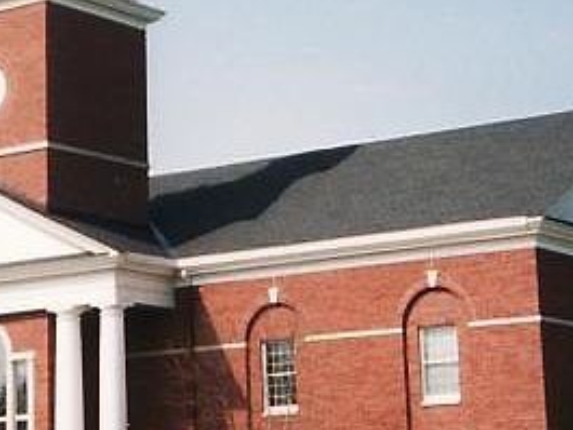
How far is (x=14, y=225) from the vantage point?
4381cm

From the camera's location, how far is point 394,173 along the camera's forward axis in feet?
146

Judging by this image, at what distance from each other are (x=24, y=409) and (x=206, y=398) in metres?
4.41

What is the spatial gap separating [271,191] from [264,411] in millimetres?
6595

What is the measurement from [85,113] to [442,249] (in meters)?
10.8

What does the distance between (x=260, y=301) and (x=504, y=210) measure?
6.38 meters

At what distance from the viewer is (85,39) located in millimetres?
46353

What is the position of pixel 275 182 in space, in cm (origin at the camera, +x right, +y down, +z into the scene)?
(-28, -83, 4699)

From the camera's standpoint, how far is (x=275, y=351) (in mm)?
42450

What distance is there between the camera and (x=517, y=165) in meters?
42.7

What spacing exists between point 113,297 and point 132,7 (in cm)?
907

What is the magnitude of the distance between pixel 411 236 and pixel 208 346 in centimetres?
607

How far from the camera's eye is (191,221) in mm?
46578

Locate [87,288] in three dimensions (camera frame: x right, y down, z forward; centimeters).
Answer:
(-459, 169, 4225)

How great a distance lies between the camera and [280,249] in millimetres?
41868

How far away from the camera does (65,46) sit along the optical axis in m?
45.7

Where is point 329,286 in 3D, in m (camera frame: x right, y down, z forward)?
(0.97, 1.60, 41.61)

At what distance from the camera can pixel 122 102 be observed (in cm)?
4717
